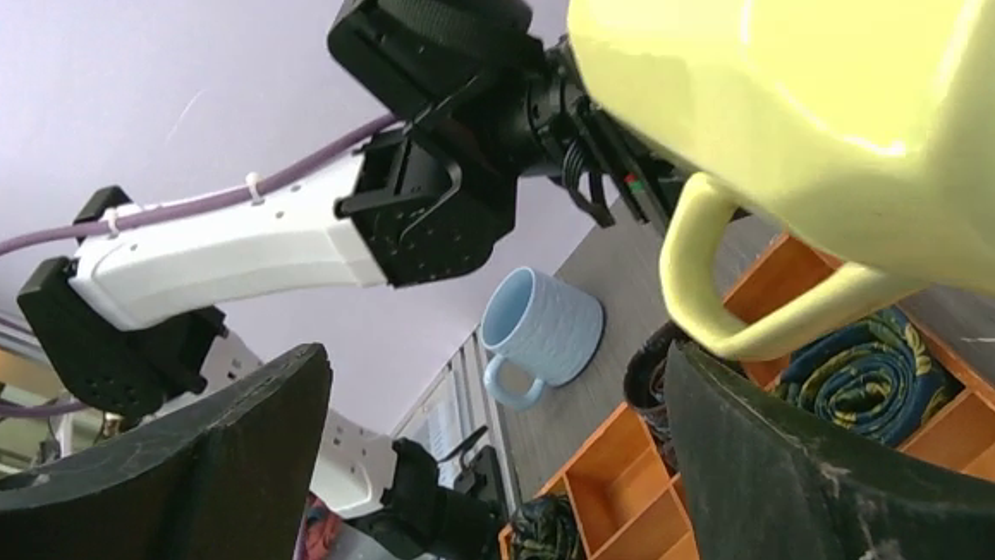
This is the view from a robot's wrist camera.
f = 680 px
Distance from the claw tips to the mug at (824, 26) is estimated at 9.3 centimeters.
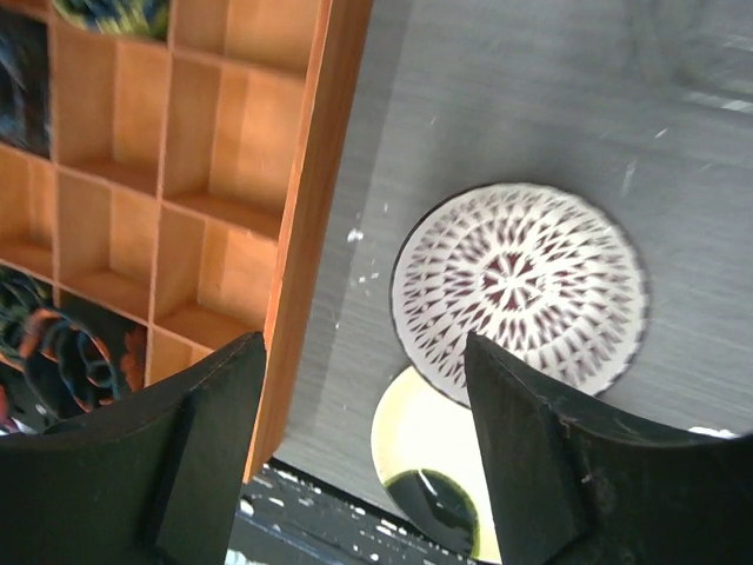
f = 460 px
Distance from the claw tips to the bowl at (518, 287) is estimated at 13.2 centimeters.
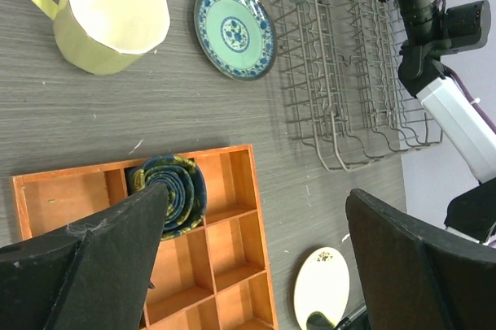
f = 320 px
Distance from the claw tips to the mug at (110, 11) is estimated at 28.3 centimeters.
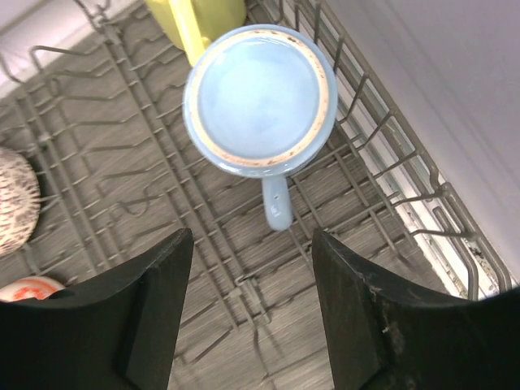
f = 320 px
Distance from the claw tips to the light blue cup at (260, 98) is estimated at 9.8 centimeters.
